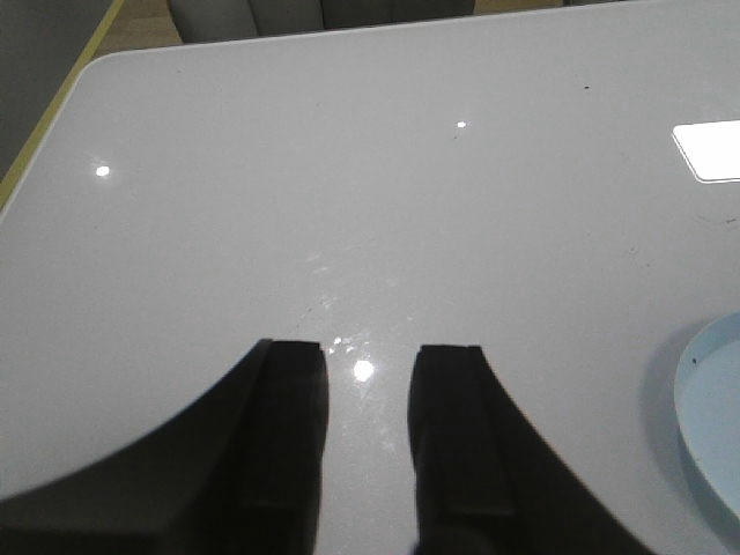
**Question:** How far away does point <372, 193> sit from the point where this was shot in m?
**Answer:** Approximately 0.553 m.

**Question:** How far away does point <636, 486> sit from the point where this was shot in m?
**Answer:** Approximately 0.357 m.

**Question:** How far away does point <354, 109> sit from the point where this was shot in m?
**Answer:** Approximately 0.647 m.

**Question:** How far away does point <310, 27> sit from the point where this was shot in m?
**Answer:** Approximately 1.020 m.

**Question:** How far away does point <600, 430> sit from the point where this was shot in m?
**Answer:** Approximately 0.382 m.

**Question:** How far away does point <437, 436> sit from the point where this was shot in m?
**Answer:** Approximately 0.086 m.

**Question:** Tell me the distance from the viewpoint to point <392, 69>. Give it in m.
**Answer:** Approximately 0.693 m.

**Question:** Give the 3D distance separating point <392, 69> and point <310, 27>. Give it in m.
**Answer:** Approximately 0.397 m.

